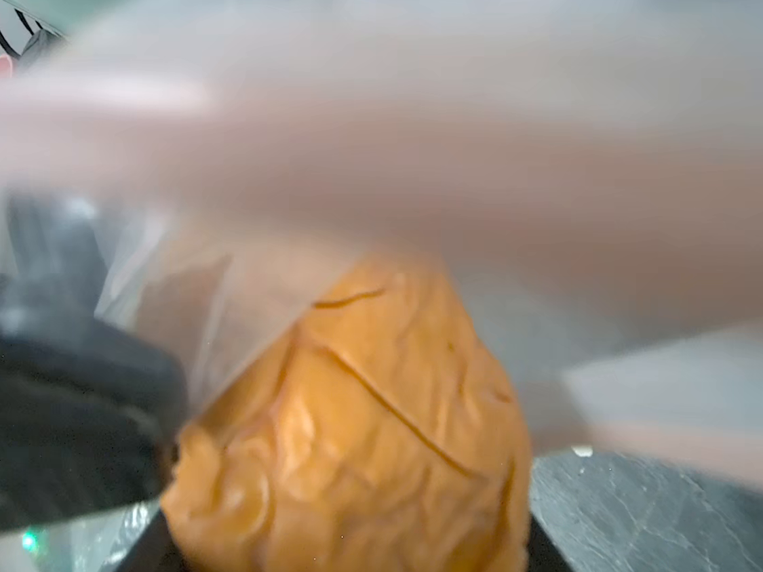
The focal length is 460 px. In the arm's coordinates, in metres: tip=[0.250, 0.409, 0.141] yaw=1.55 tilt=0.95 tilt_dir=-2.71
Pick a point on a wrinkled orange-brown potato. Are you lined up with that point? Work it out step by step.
Wrinkled orange-brown potato: at (347, 507)
Where the gripper would land if it went straight down: (344, 481)
Error right in the picture ≈ 0.023 m
Error up in the picture ≈ 0.003 m
Picture right, in the arm's axes = (cos(yaw), sin(yaw)) = (cos(1.55), sin(1.55)) = (0.021, 1.000)
Picture up, in the arm's axes = (-sin(yaw), cos(yaw)) = (-1.000, 0.021)
Move = error right × picture right + error up × picture up = 0.023 × (0.021, 1.000) + 0.003 × (-1.000, 0.021) = (-0.003, 0.023) m
New position = tip + move = (0.250, 0.409) + (-0.003, 0.023) = (0.247, 0.432) m
Length of the move = √((-0.003)² + 0.023²) = 0.023 m
Lined up (within 0.02 m)? 0.023 ≥ 0.02, so no
